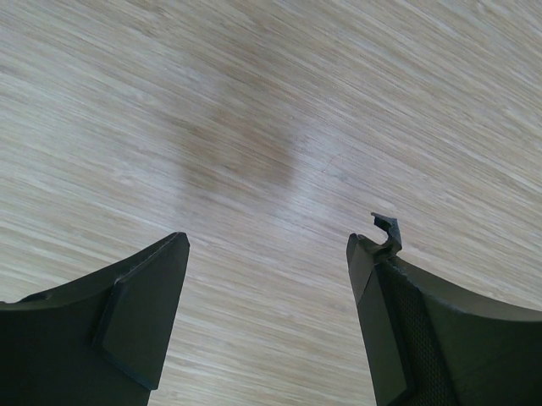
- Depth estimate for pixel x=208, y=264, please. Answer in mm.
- Around 229 mm
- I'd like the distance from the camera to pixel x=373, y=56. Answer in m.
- Around 0.196 m
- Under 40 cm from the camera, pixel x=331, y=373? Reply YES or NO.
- YES
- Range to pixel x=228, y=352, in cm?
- Around 25.6 cm
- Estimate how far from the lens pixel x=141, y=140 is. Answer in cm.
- Around 19.7 cm
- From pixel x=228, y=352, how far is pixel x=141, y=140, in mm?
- Around 170 mm
